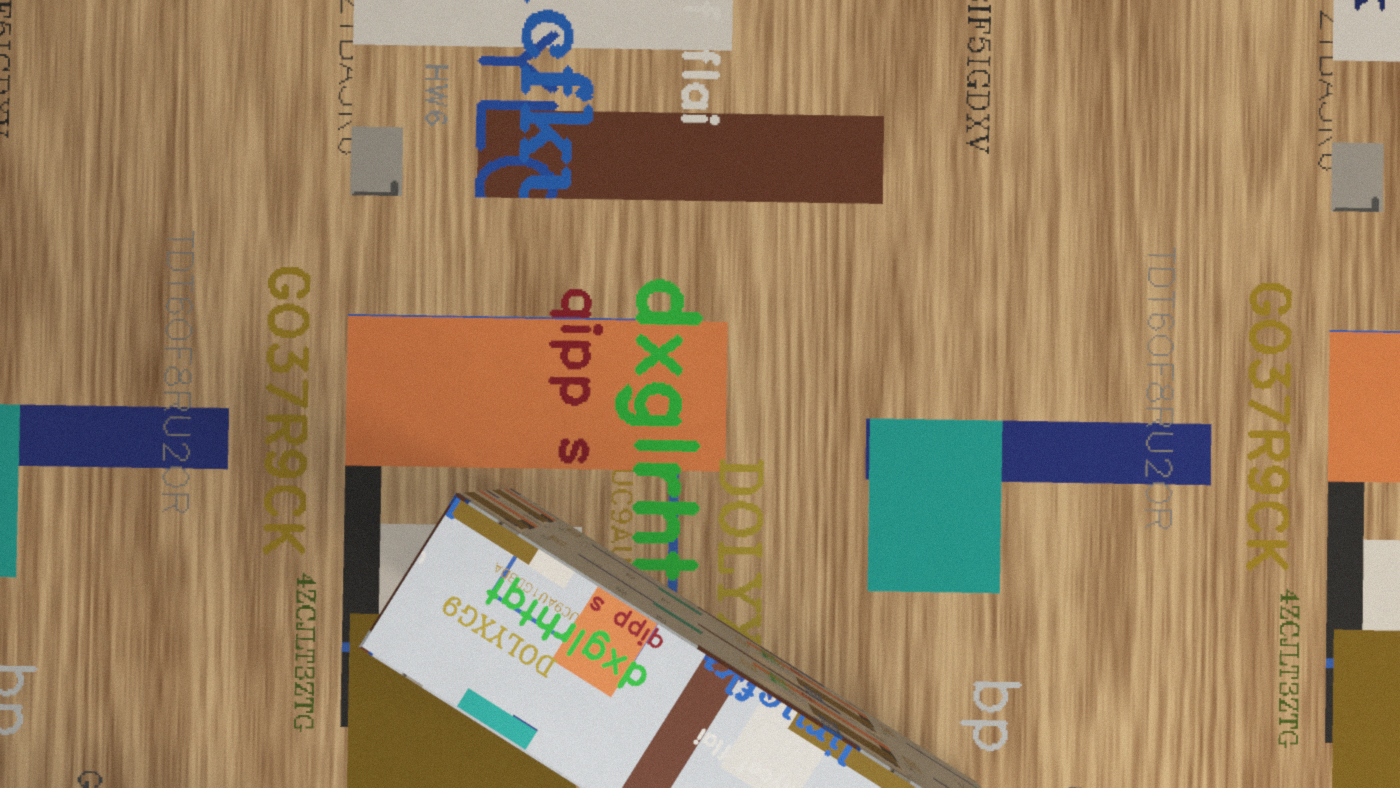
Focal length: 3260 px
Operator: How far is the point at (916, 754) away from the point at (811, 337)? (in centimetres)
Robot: 17.0 cm.
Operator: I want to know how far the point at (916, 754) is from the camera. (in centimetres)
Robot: 108.5 cm.
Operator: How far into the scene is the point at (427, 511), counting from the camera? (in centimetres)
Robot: 117.4 cm.
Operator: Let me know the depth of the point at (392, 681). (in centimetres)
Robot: 117.2 cm.
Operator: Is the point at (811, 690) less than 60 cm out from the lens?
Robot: No.
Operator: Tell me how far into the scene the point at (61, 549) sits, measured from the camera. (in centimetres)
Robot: 117.3 cm.
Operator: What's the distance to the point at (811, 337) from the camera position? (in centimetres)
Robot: 117.5 cm.
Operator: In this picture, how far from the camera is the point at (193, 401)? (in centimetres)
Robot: 117.4 cm.
